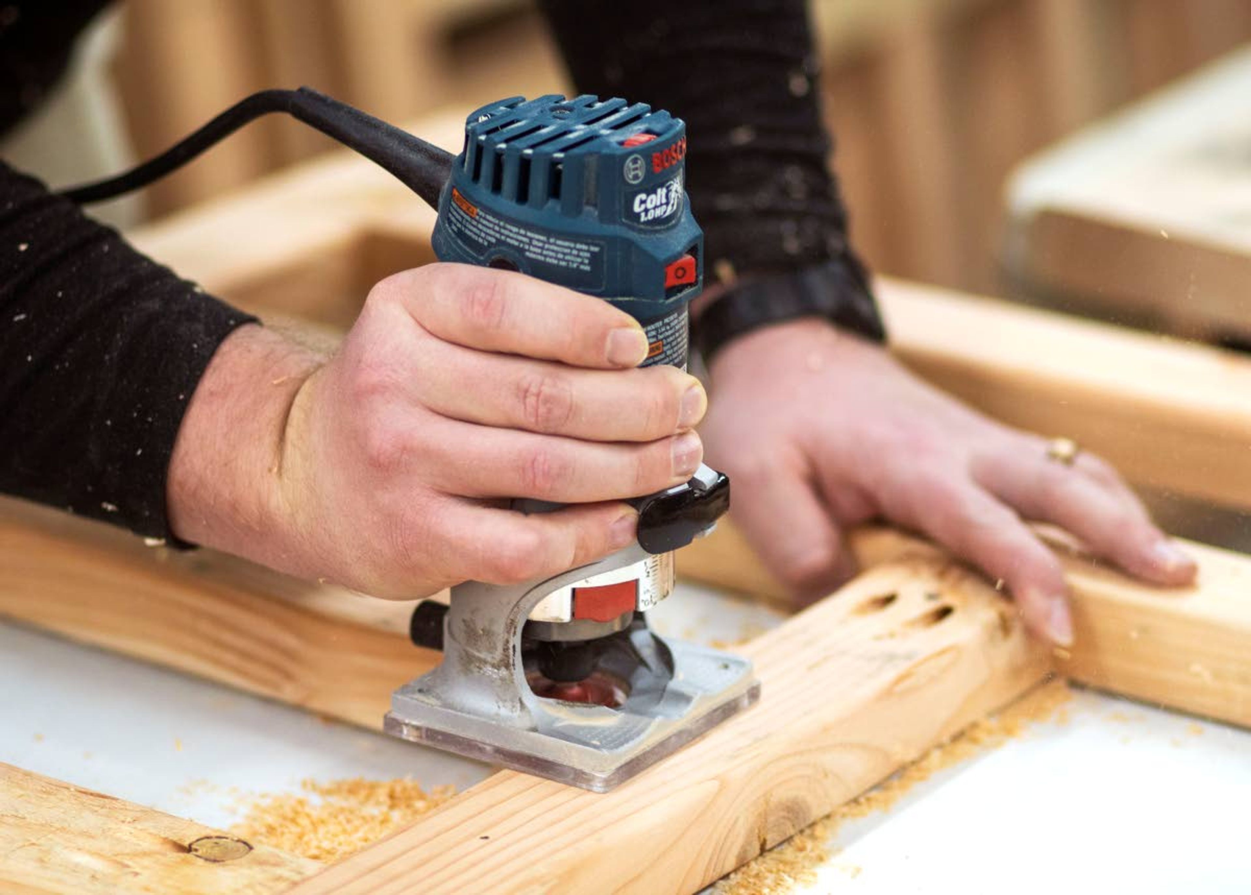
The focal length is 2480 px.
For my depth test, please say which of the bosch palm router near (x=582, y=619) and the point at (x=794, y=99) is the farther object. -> The point at (x=794, y=99).
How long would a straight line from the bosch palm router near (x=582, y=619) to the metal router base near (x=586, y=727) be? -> About 3.7 cm.
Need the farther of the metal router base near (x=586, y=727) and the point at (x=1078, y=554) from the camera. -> The point at (x=1078, y=554).
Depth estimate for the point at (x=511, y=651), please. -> About 75.4 cm.
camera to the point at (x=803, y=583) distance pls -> About 93.4 cm.
